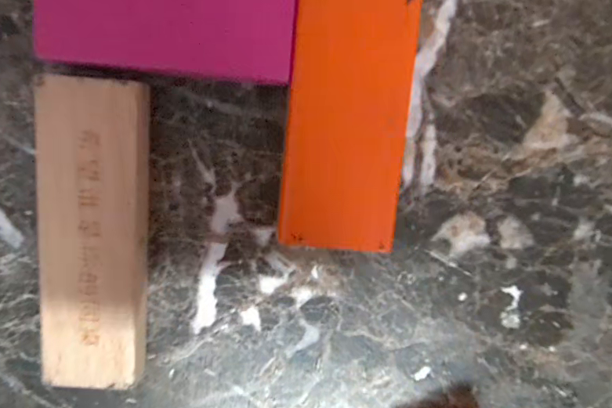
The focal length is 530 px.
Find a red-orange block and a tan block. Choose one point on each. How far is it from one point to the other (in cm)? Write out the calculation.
Red-orange block: at (358, 16), depth ≈ 12.3 cm
Tan block: at (92, 114), depth ≈ 12.7 cm
Gap across the image ≈ 6.7 cm
Depth gap = 12.7 - 12.3 = 0.4 cm
Distance = √(gap across the image² + depth gap²) = √(6.7² + 0.4²) = 6.7 cm
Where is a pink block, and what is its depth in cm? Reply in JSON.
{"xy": [143, 0], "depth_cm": 12.2}
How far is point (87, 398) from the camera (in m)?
0.157
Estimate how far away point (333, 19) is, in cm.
12.3
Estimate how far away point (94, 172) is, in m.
0.130
